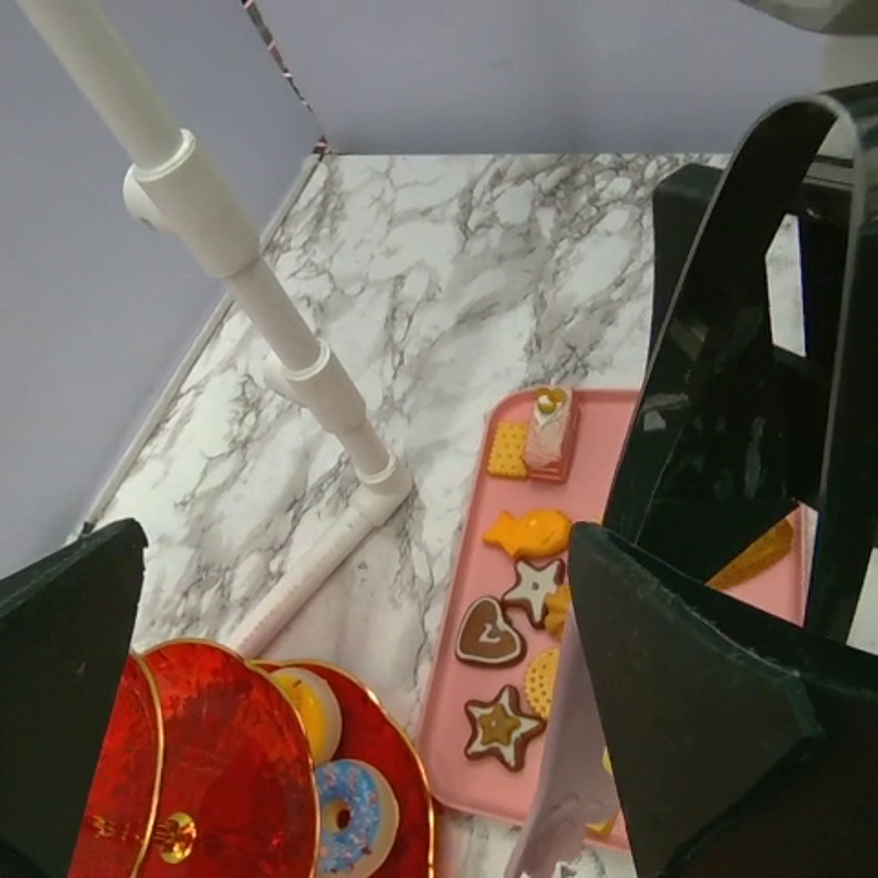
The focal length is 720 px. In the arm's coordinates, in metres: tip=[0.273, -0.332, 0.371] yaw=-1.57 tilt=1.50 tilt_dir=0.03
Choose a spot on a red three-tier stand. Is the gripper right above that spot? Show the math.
Red three-tier stand: at (225, 769)
Going straight down, the gripper lands at: (590, 805)
Error right in the picture ≈ -0.174 m
Error up in the picture ≈ 0.009 m
Picture right, in the arm's axes = (cos(yaw), sin(yaw)) = (cos(-1.57), sin(-1.57)) = (0.001, -1.000)
Picture up, in the arm's axes = (-sin(yaw), cos(yaw)) = (1.000, 0.001)
Move = error right × picture right + error up × picture up = -0.174 × (0.001, -1.000) + 0.009 × (1.000, 0.001) = (0.009, 0.174) m
Target = tip + move = (0.273, -0.332) + (0.009, 0.174) = (0.282, -0.158) m
Distance to move = √(0.009² + 0.174²) = 0.174 m
Lined up (within 0.02 m)? 0.174 ≥ 0.02, so no
